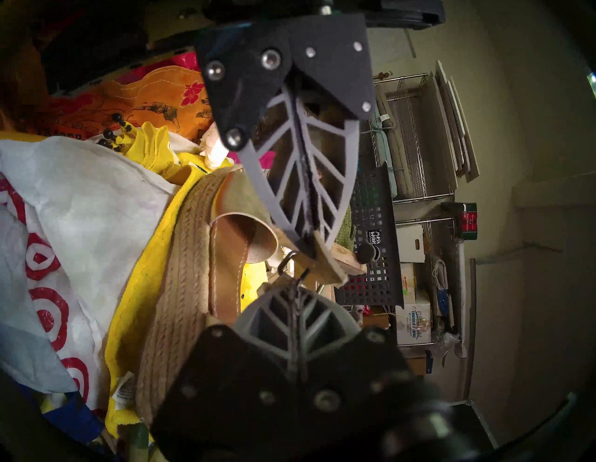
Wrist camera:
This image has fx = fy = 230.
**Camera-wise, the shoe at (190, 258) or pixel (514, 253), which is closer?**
the shoe at (190, 258)

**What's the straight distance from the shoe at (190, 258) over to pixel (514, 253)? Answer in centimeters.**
~309.2 cm

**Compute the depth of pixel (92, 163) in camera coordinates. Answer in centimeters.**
~12.8 cm

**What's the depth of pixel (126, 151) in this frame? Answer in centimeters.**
~19.0 cm

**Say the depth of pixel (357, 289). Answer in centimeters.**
~78.8 cm

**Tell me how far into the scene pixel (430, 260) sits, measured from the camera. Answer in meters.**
~2.033 m

